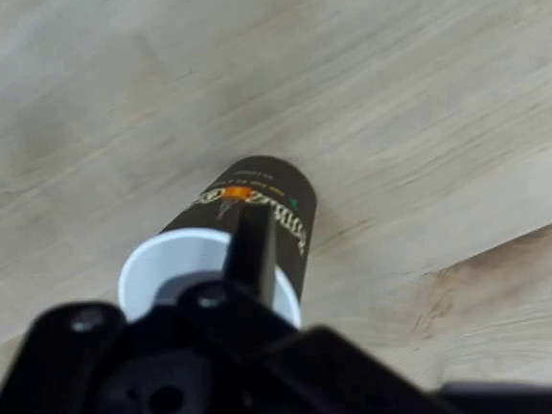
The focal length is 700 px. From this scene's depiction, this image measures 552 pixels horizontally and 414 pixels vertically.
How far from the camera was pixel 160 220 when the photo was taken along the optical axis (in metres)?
0.46

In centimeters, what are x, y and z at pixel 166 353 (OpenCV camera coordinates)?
(-1.7, 2.3, 11.4)

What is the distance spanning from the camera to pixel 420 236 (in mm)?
414

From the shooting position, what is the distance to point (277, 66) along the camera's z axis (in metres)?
0.38

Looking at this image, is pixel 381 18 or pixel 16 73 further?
pixel 16 73

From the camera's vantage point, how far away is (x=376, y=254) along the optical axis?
16.84 inches

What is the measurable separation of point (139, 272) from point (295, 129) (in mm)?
123

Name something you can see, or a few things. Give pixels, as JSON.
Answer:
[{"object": "cup", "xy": [276, 190]}]

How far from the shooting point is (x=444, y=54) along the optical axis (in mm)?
357

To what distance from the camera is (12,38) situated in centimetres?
41.7

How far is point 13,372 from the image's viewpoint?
3.97 inches

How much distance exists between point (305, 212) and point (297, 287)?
0.06 m

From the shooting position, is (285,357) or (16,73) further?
(16,73)

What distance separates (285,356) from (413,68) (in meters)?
0.29

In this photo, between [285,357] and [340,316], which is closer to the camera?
[285,357]

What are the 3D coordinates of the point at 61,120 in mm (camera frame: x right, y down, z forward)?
(-129, -53, 436)

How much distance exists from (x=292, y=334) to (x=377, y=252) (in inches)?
13.09

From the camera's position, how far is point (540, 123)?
362mm
